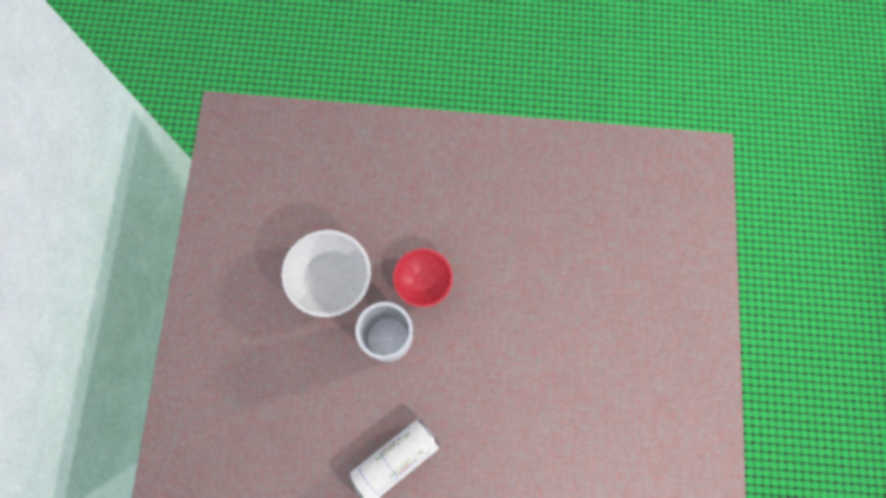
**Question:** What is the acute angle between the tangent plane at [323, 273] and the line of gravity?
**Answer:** 90°

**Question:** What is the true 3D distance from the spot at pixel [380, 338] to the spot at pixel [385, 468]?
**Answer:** 19.9 cm

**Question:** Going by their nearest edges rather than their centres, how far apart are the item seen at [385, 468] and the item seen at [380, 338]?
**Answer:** 9.4 cm

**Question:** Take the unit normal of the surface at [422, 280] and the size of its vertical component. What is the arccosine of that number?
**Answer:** 0°

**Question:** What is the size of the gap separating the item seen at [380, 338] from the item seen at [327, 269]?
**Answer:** 2.6 cm

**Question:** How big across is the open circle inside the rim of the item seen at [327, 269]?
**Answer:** 12.6 cm

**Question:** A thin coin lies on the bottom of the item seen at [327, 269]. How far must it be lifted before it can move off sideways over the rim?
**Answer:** 5.0 cm

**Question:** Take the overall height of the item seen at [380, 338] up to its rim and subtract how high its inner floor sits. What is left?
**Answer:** 10.8 cm

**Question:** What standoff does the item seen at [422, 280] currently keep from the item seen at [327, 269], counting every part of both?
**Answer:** 3.7 cm

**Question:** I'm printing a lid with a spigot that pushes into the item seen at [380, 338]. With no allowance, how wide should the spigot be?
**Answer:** 7.1 cm

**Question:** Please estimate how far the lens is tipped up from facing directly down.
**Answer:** 14°

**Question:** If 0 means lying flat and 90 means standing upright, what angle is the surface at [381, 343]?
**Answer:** 0°

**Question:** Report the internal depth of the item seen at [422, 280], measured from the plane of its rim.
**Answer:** 2.6 cm

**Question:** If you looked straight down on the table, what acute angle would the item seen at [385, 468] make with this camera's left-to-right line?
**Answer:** 38°

